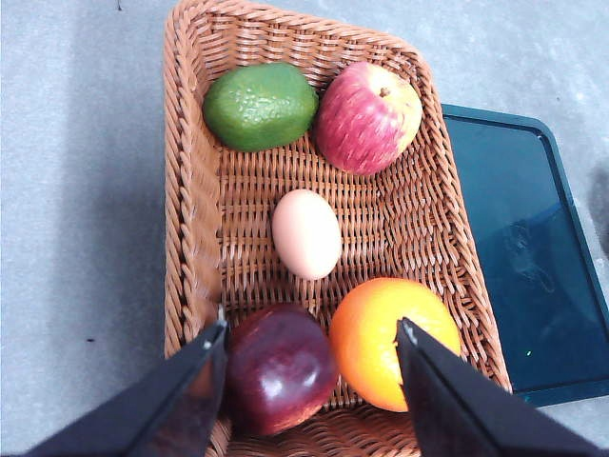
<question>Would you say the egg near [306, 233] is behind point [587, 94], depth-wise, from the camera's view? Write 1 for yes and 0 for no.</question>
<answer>0</answer>
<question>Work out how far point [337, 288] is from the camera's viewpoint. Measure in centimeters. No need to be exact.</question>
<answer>30 cm.</answer>
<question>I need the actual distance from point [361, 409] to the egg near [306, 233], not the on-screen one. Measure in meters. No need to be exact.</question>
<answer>0.12 m.</answer>
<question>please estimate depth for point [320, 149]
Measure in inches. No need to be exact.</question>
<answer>13 in.</answer>
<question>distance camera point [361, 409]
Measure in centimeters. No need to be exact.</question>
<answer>28 cm.</answer>
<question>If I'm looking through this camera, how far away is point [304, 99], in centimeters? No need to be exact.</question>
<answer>29 cm.</answer>
